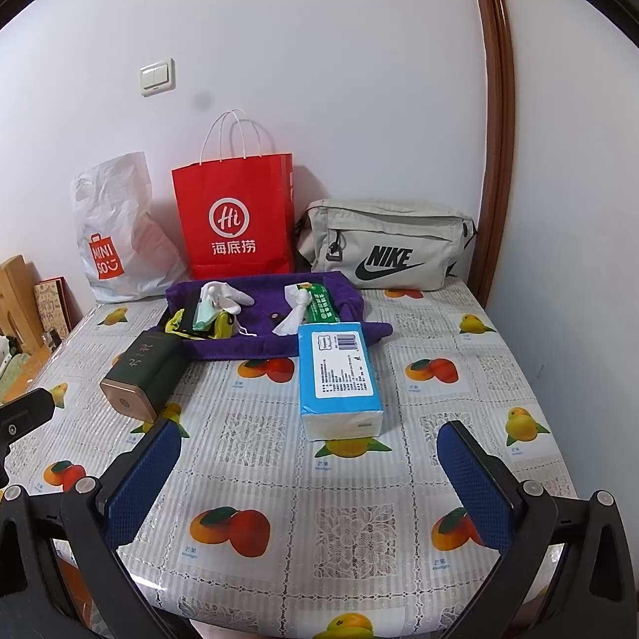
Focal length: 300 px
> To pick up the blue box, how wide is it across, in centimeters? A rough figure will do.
Approximately 9 cm.
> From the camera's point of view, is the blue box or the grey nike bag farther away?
The grey nike bag.
